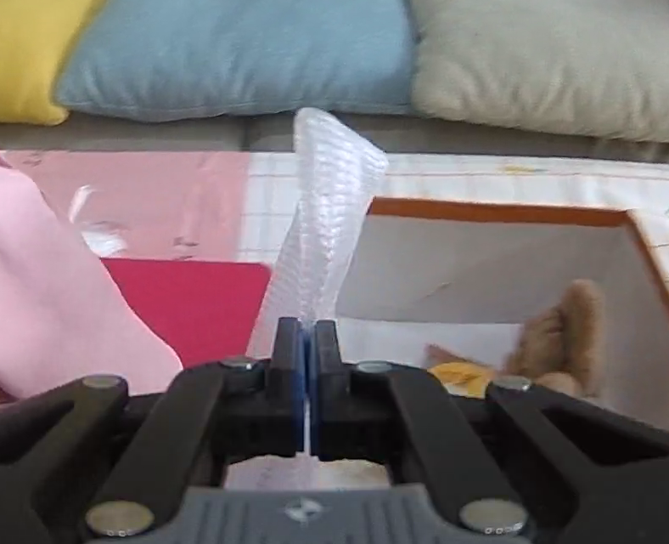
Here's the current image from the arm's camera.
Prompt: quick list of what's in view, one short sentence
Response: A black gripper holding a white mesh-like strip, yellow, blue and beige cushions, pink fabric, a flat red item, and an open white box with an orange-brown rim and a fuzzy brown item inside.

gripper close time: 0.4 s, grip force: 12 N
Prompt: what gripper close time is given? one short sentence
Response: The gripper close time is 0.4 s.

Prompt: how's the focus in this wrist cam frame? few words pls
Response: A bit soft and blurry

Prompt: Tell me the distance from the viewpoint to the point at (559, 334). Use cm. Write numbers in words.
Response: Thirty-five centimetres

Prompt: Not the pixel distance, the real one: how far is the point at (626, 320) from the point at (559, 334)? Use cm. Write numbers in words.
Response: Ten centimetres

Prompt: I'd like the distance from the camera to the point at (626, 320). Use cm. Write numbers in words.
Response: Forty-one centimetres

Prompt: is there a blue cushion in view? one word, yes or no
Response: Yes

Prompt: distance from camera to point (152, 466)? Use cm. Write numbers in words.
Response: Seven centimetres

